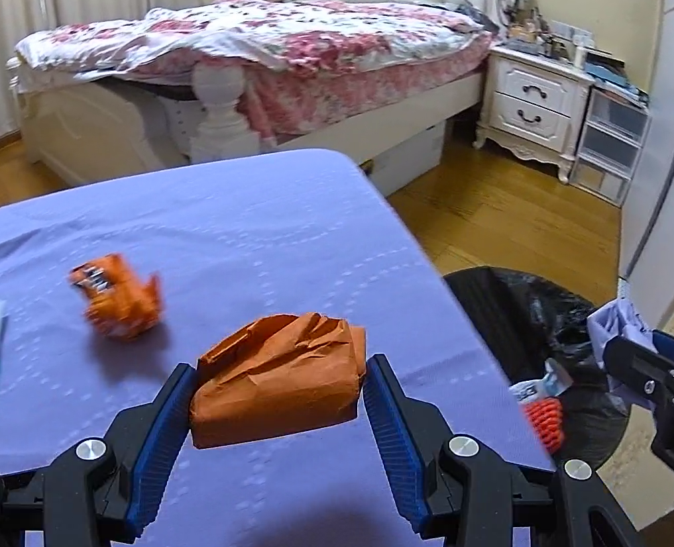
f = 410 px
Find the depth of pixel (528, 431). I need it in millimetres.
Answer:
172
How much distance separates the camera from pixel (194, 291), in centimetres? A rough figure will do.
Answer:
23
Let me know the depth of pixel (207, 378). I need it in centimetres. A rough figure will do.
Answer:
11
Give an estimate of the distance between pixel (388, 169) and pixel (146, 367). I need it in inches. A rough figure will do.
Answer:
53
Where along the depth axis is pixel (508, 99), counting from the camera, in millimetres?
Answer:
1778
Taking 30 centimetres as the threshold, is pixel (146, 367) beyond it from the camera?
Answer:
no
